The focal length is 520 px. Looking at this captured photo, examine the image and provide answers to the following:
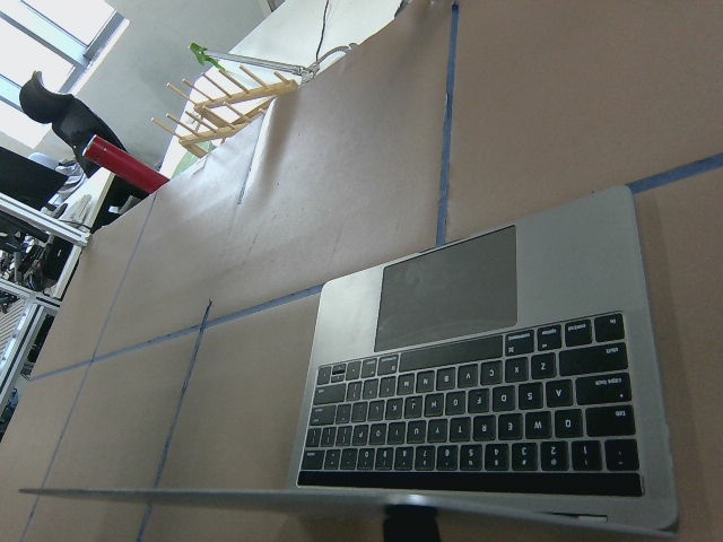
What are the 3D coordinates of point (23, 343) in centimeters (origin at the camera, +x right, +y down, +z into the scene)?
(-119.9, 26.3, 183.8)

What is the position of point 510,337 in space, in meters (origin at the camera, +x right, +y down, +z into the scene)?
(0.102, 0.047, 0.364)

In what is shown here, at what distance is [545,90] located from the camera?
0.457 meters

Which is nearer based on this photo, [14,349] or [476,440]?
[476,440]

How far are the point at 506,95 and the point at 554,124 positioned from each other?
7.6cm

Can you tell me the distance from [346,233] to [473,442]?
0.956 ft

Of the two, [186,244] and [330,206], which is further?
[186,244]

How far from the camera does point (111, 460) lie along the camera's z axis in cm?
74.4

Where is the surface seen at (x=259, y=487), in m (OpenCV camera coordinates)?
(-0.098, 0.206, 0.494)

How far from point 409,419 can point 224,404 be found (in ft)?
0.934

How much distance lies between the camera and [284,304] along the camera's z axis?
604 millimetres

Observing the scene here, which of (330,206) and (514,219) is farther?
(330,206)

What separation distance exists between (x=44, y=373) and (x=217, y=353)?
75.6 cm

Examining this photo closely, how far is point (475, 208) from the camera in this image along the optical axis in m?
0.455

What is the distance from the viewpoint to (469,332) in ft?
1.280

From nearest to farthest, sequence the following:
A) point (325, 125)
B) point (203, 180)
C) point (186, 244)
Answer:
point (325, 125) → point (186, 244) → point (203, 180)

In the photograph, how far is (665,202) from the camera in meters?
0.336

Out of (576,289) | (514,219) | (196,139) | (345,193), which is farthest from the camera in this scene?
(196,139)

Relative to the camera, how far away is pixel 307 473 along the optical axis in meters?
0.443

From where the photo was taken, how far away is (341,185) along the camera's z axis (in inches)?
24.77

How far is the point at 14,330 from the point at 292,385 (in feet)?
5.756

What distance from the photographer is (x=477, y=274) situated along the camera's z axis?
1.344 feet

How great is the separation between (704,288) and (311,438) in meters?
0.321
